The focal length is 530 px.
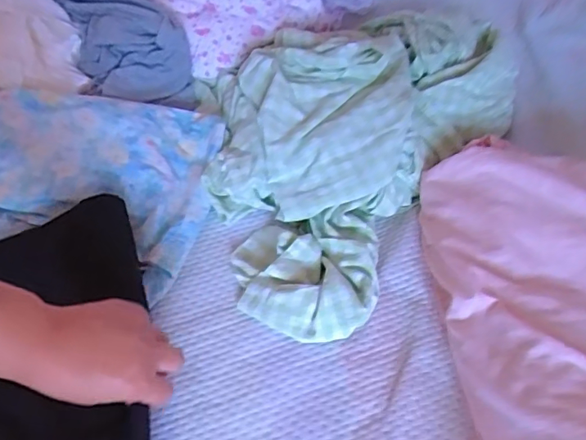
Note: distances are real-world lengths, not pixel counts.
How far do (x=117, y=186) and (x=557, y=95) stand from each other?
2.171 ft

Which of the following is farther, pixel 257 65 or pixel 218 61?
pixel 218 61

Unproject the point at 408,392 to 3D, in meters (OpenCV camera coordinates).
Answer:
(0.118, 0.175, 0.536)

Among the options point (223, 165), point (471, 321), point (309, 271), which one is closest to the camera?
point (471, 321)

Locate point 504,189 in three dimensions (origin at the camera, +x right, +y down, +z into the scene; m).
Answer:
(0.237, -0.034, 0.591)

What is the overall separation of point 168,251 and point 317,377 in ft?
0.724

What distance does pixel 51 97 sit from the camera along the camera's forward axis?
68.9cm

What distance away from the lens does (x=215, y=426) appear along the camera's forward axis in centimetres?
51.8

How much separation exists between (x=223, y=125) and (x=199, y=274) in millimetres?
209

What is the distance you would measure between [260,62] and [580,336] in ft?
1.560

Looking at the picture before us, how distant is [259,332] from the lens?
581 mm

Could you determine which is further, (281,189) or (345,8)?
(345,8)

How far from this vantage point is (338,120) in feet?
2.123

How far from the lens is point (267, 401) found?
0.536 meters

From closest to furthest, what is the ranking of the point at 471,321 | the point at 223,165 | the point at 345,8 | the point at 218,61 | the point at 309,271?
1. the point at 471,321
2. the point at 309,271
3. the point at 223,165
4. the point at 218,61
5. the point at 345,8

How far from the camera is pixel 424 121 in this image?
69.2cm

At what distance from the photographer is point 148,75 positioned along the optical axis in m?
0.781

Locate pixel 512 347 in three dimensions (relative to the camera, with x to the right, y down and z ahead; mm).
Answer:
(200, 115, 479)

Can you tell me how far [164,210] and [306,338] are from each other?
0.239 m

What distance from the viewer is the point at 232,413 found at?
527mm

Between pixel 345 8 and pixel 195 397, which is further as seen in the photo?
pixel 345 8

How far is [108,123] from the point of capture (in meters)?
0.682

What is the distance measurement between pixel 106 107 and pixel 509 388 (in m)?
0.581
